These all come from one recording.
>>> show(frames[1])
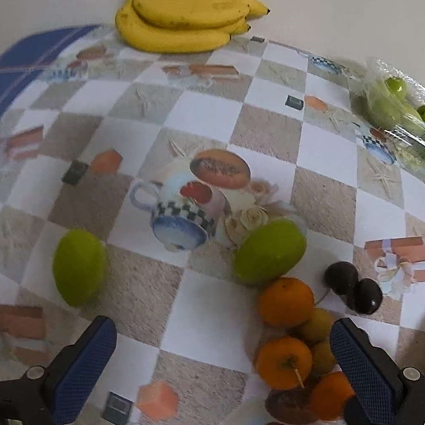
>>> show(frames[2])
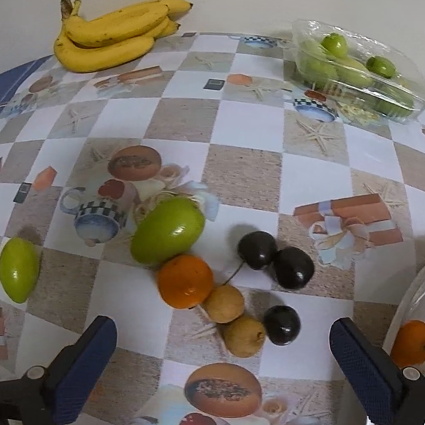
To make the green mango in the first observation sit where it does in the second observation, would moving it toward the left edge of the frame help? yes
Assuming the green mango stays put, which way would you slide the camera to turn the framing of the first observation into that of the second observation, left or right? right
